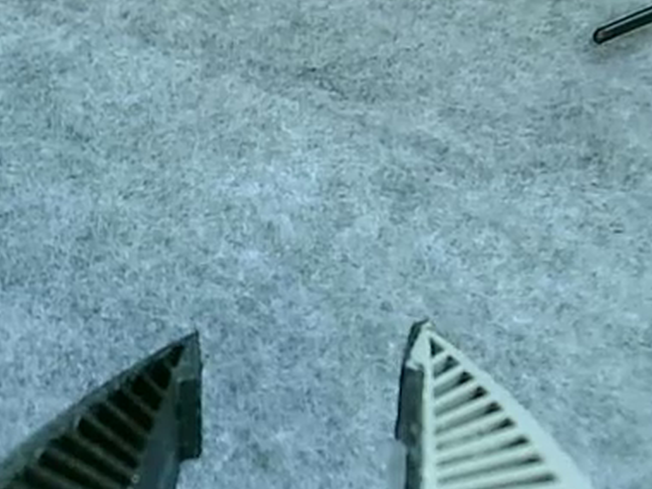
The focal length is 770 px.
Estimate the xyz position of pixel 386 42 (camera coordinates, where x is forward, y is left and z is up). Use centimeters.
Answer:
(20.7, -1.6, 5.3)

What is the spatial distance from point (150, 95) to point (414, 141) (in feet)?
0.233

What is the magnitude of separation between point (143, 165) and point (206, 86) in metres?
0.028

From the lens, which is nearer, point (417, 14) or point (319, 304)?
point (319, 304)

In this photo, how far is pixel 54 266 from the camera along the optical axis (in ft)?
0.595

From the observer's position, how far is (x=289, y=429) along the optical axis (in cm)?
16.1

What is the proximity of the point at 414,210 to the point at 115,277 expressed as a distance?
72mm

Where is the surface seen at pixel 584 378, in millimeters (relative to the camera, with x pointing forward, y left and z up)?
(164, -52, -27)

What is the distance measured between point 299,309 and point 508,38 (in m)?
0.091

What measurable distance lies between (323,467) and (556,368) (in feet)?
0.171

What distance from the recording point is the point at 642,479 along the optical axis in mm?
155

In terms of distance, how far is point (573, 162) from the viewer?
187 millimetres

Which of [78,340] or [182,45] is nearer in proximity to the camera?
[78,340]

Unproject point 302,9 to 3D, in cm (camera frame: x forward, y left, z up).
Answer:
(21.4, 0.6, 6.5)

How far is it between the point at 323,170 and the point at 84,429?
0.330 feet

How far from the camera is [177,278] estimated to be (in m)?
0.178

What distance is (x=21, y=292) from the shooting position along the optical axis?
17.8cm

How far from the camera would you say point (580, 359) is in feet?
0.543

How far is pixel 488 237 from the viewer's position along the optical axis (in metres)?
0.179

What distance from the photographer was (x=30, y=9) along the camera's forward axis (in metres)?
0.220

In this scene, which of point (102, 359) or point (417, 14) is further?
point (417, 14)
